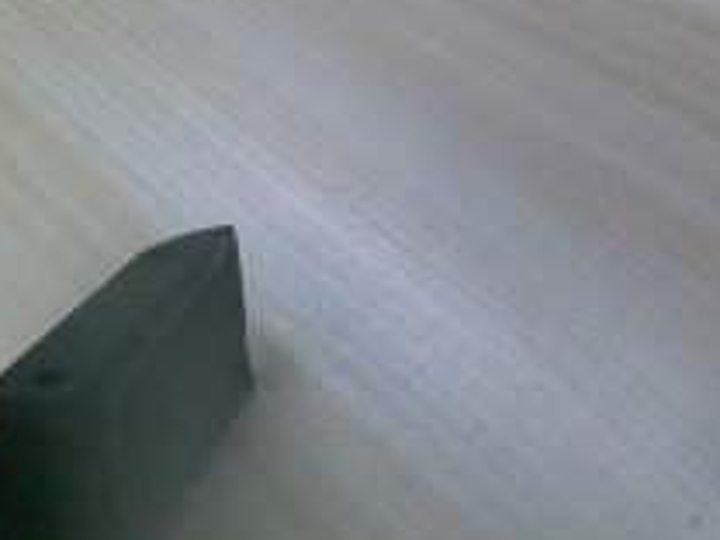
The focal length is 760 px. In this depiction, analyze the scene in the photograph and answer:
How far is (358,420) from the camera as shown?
0.102m

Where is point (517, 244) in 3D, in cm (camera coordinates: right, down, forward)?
(2.3, -0.4, 10.9)

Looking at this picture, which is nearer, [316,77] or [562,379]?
[562,379]

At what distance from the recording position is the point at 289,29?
0.434 feet

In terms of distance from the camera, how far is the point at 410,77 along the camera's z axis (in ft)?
0.409

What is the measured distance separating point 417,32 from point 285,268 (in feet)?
0.158

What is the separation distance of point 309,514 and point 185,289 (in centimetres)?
3.6

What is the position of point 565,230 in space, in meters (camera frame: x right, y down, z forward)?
(0.031, -0.006, 0.109)

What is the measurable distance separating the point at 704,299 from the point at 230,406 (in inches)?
2.60

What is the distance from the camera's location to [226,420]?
0.329 feet

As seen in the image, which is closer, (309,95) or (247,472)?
(247,472)

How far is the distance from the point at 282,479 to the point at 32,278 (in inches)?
1.92

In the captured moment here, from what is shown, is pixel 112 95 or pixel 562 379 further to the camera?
pixel 112 95

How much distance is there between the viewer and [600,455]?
0.313ft

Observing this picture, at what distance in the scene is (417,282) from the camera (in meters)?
0.109

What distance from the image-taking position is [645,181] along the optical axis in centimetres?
11.0

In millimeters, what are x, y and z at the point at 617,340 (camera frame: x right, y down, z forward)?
(36, 10, 101)

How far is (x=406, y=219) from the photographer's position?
0.113 meters

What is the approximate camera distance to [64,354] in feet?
0.224

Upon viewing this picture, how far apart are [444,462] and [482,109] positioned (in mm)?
56

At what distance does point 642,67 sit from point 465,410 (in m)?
0.065
